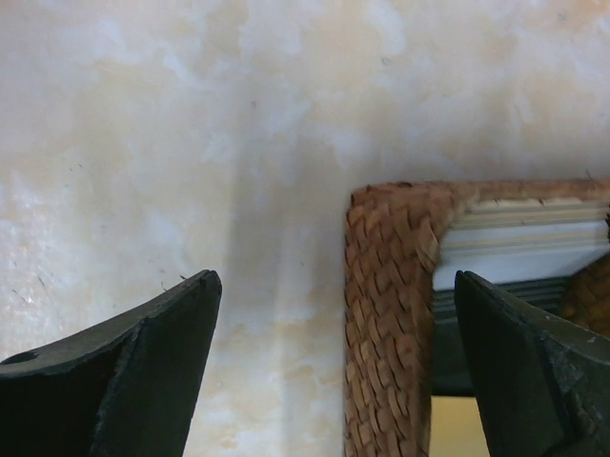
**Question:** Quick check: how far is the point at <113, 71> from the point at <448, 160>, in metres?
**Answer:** I'd say 0.15 metres.

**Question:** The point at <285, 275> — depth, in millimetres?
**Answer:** 188 millimetres from the camera.

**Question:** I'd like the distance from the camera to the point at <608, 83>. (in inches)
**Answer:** It's about 8 inches away.

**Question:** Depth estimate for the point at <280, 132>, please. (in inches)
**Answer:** Depth: 7 inches.

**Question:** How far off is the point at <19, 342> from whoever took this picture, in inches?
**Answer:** Around 7 inches.

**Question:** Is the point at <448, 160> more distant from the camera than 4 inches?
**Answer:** Yes.

